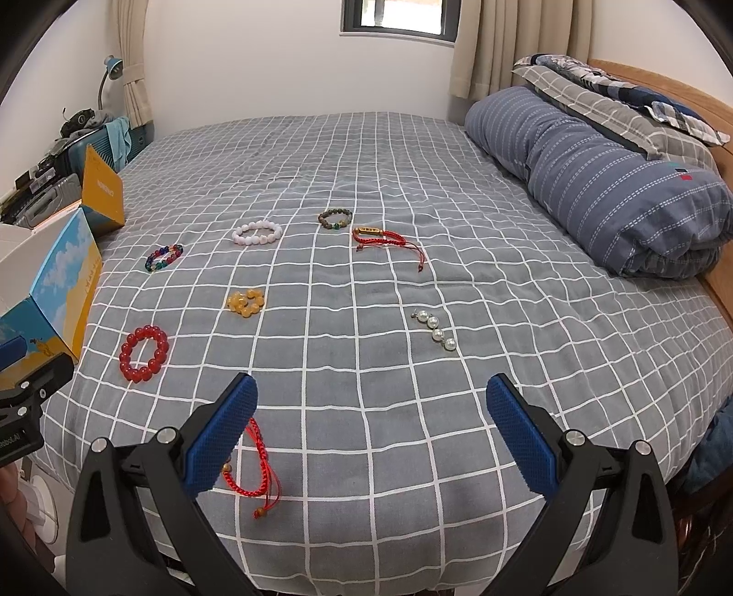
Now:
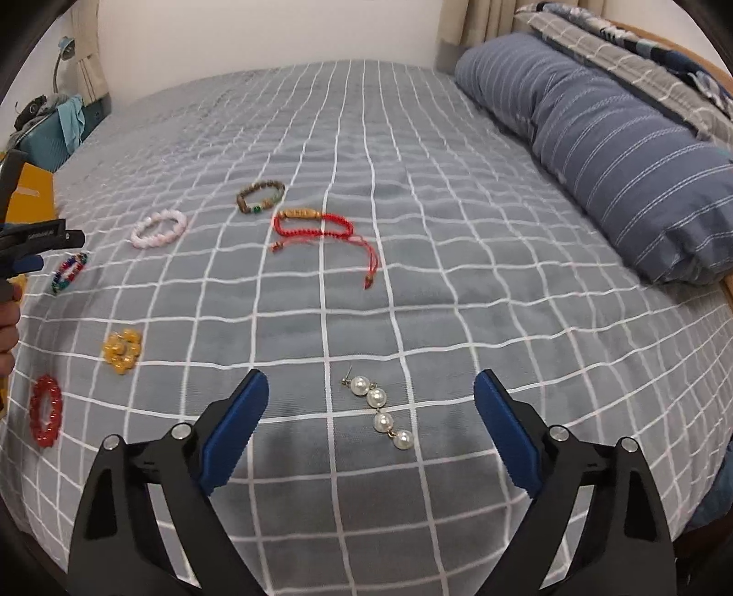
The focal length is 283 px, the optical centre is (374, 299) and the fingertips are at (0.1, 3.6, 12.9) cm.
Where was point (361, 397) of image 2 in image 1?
[423, 322]
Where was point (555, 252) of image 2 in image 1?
[538, 255]
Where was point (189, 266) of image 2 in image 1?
[294, 256]
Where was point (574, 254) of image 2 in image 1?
[552, 256]
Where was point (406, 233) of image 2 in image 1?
[439, 243]
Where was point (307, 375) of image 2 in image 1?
[390, 312]
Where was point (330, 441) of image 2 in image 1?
[408, 343]
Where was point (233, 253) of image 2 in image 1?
[327, 250]
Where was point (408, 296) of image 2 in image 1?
[444, 276]
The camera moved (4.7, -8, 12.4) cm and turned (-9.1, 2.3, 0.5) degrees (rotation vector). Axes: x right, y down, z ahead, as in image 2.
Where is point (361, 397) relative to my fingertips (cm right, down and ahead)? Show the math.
Match in image 1: (423, 322)
Lens distortion: small
Without the rotation = (423, 322) rotated by (9.1, -2.3, -0.5) degrees = (411, 277)
Disparity in y = 277 - 397 = -120 px
Pixels from centre = 277 - 299 = -22 px
Depth = (focal length * move down - pixels from centre * move ahead) / disparity = (283 * (-8) - (-22) * 12.4) / (-120) = (-2264 - (-272.8)) / (-120) = -1991.2 / (-120) = 16.6 cm
Right of the camera ≈ -0.8 cm
Down from the camera ≈ 6.0 cm
From the fingertips = (right, down, depth) - fingertips = (-0.8, 6.0, 16.6) - (0.1, 3.6, 12.9) = (-0.9, 2.4, 3.7) cm
Between the fingers? no
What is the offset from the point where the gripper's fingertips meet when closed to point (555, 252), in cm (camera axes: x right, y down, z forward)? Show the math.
Match in image 1: (538, 255)
Lens distortion: significant, but it mostly cancels in the depth
Without the rotation = (538, 255) rotated by (9.1, -2.3, -0.5) degrees = (528, 208)
Disparity in y = 208 - 252 = -44 px
Pixels from centre = 208 - 299 = -91 px
Depth = (focal length * move down - pixels from centre * move ahead) / disparity = (283 * (-8) - (-91) * 12.4) / (-44) = (-2264 - (-1128.4)) / (-44) = -1135.6 / (-44) = 25.8 cm
Right of the camera ≈ 19.7 cm
Down from the camera ≈ -5.1 cm
From the fingertips = (right, down, depth) - fingertips = (19.7, -5.1, 25.8) - (0.1, 3.6, 12.9) = (19.6, -8.7, 12.9) cm
Between the fingers? no
